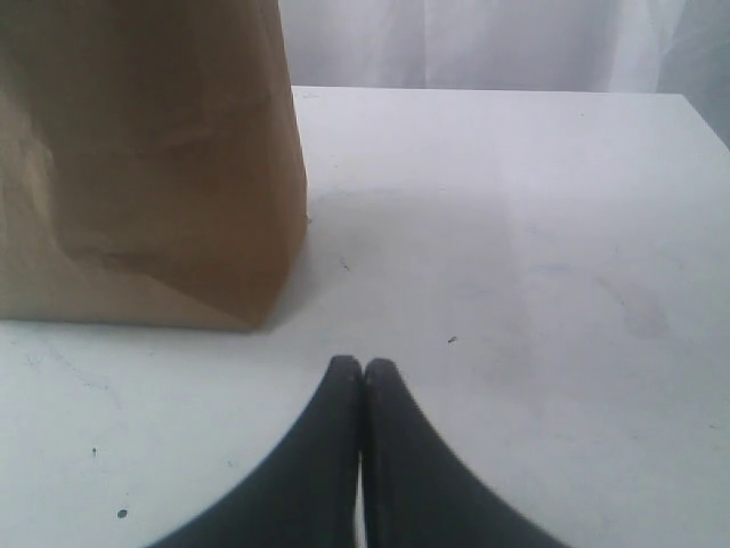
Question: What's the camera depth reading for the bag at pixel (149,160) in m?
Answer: 0.280 m

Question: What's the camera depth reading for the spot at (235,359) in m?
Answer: 0.348 m

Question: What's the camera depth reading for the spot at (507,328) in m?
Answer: 0.359 m

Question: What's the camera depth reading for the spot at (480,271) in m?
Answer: 0.407 m

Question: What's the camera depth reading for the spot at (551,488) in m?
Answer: 0.272 m

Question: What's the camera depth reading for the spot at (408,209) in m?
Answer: 0.478 m

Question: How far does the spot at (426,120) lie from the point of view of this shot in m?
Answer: 0.626 m

